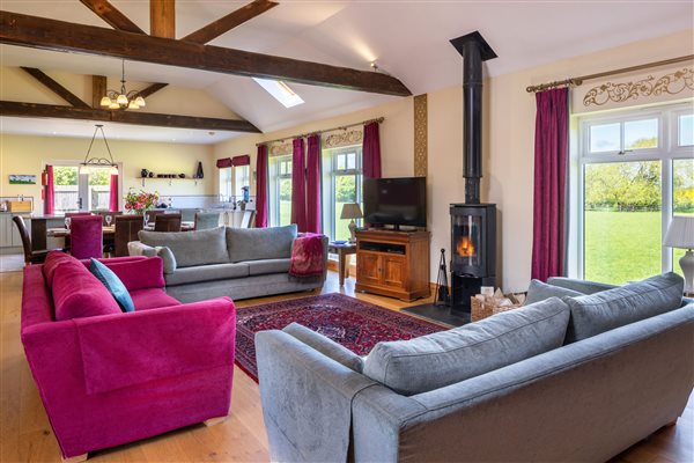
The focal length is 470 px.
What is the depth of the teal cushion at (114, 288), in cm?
289.7
